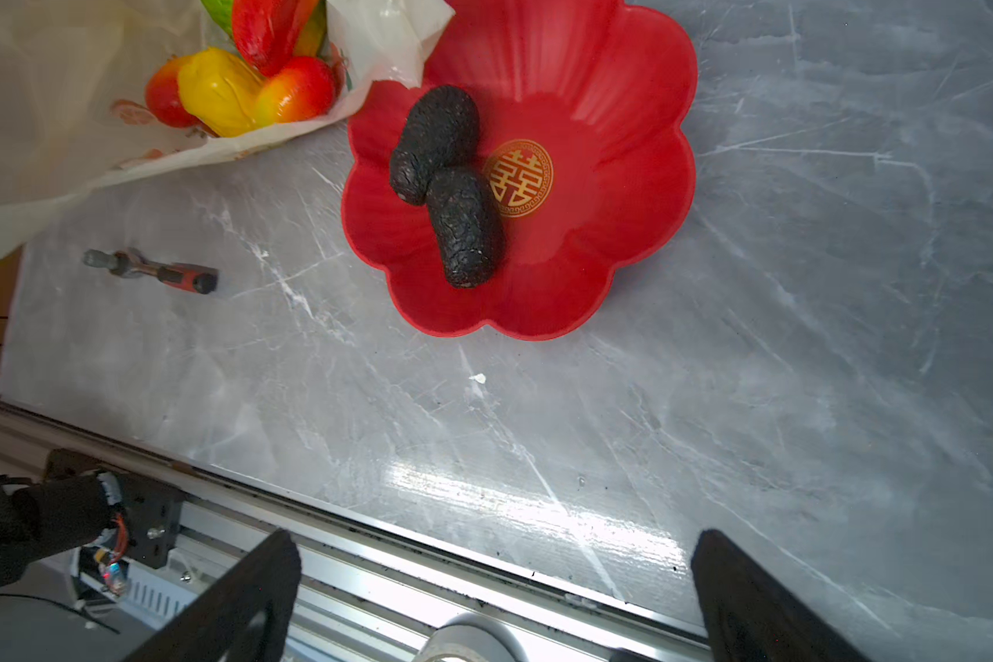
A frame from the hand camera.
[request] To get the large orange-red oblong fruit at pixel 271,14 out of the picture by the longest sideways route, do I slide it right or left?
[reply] right
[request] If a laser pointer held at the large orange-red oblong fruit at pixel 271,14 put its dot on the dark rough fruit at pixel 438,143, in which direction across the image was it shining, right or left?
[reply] right
